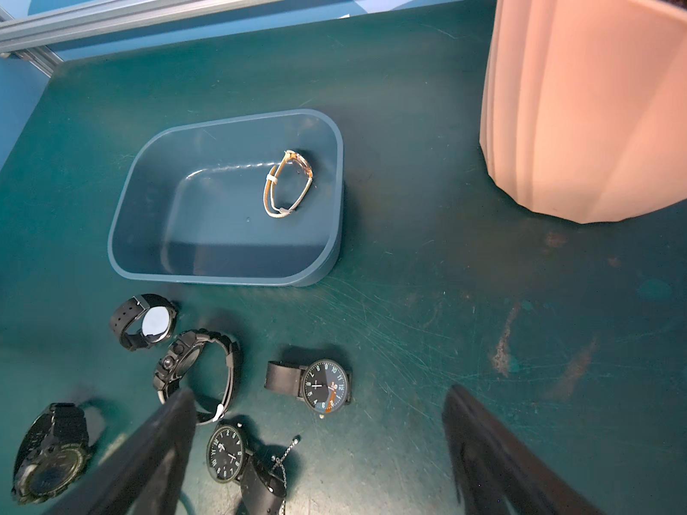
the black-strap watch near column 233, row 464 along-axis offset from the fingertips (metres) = 0.08
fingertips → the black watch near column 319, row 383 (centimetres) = 16
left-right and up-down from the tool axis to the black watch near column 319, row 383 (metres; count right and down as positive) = (0.01, 0.12)
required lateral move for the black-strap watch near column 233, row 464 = left
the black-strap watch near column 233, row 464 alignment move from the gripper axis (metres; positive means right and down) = (-0.07, 0.18)
